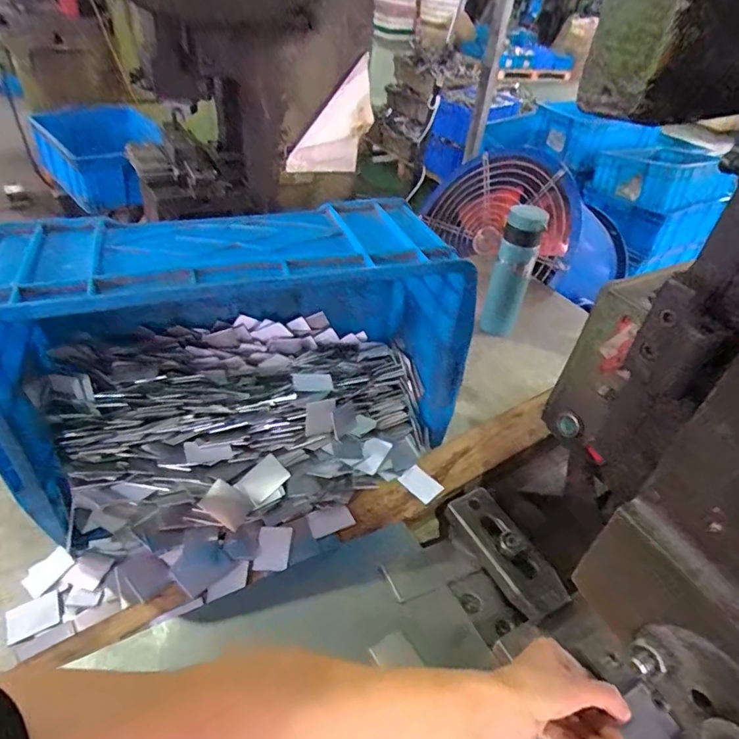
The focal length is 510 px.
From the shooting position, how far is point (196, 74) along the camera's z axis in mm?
1154

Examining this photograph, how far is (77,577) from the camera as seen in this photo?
52.0cm

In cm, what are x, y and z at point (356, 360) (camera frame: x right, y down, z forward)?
(-1.7, -1.2, 67.8)

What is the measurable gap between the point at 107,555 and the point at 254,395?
22.8 cm

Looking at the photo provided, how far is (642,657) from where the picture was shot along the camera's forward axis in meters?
0.269

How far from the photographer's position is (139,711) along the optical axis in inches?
10.25

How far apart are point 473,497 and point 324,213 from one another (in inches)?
13.78

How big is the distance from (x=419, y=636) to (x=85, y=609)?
0.324m

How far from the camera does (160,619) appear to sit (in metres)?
0.467

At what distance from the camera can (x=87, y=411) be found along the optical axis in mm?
540

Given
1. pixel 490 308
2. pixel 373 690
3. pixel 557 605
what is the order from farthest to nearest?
1. pixel 490 308
2. pixel 557 605
3. pixel 373 690

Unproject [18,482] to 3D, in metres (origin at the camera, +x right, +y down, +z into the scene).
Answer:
(-0.332, 0.107, 0.480)

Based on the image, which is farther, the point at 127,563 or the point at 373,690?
the point at 127,563

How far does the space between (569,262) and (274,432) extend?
794mm

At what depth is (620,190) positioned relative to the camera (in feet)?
5.967

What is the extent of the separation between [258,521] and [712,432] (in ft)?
1.422

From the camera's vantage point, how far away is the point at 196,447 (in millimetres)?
552

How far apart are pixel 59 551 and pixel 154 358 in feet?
0.751

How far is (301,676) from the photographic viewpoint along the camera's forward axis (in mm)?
299

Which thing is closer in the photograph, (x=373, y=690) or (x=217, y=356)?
(x=373, y=690)

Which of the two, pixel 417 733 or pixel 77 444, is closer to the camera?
pixel 417 733

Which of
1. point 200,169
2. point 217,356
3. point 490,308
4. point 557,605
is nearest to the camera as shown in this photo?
point 557,605

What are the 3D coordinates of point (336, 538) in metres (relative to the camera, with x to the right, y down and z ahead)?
(-0.035, 0.182, 0.549)
